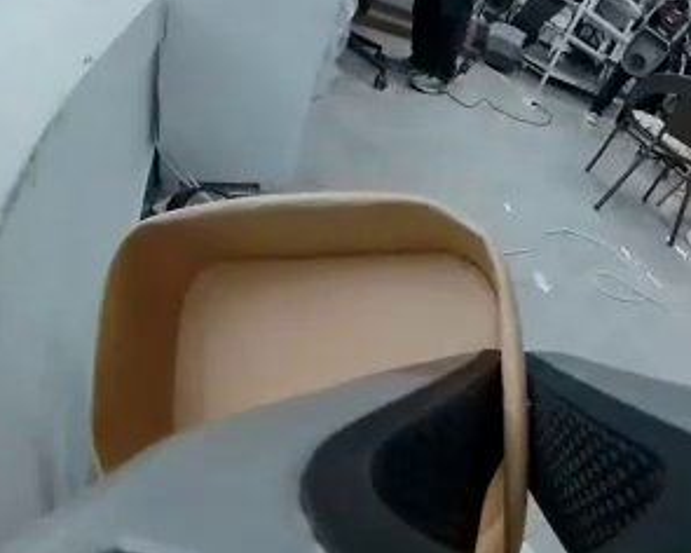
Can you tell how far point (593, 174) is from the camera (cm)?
139.1
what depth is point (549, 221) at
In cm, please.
99.5
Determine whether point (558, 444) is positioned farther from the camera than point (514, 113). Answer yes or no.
no
